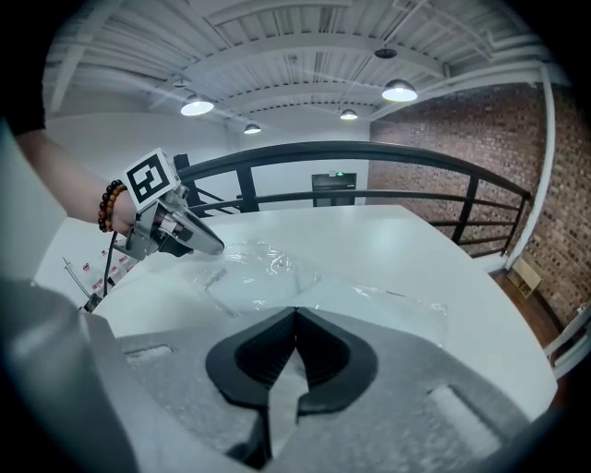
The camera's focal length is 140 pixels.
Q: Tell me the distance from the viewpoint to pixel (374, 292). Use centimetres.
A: 16.5 centimetres
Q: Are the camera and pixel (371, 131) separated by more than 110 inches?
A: yep
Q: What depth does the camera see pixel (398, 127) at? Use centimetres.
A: 278.8 centimetres
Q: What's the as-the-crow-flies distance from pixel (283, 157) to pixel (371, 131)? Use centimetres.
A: 606.2 centimetres
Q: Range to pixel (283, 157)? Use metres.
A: 0.540 metres
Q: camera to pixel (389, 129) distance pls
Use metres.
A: 3.223 metres
